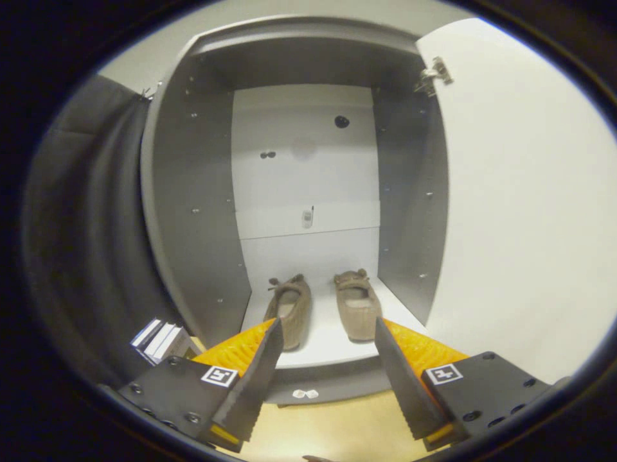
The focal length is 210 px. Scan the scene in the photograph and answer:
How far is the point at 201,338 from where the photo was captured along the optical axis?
0.646 ft

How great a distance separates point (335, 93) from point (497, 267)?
54.2 centimetres

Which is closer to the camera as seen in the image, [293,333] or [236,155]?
[293,333]

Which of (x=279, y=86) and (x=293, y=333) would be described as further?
(x=279, y=86)

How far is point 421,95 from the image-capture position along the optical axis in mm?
233

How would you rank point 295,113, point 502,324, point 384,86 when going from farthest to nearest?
point 295,113
point 384,86
point 502,324

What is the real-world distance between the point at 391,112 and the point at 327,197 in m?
0.268

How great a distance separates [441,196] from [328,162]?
0.282 meters

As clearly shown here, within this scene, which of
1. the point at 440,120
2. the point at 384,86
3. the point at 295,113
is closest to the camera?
the point at 440,120

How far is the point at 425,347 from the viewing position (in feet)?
0.280

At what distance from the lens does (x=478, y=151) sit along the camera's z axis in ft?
0.540

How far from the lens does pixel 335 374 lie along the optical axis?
39.5cm

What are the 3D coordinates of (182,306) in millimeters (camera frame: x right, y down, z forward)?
(-140, 90, 184)

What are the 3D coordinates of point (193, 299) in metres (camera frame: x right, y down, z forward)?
(-0.140, 0.090, 0.212)

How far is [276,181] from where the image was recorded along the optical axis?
464 millimetres

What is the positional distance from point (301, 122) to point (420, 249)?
0.409 m

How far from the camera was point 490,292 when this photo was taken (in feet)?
0.533

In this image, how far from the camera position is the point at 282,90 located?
0.414 metres

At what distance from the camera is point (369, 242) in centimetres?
51.0

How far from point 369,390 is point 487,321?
34.7 centimetres

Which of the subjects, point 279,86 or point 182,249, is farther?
point 279,86

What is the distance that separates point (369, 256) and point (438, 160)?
33.8cm

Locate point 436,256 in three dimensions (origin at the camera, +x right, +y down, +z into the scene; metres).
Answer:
(0.196, 0.045, 0.279)
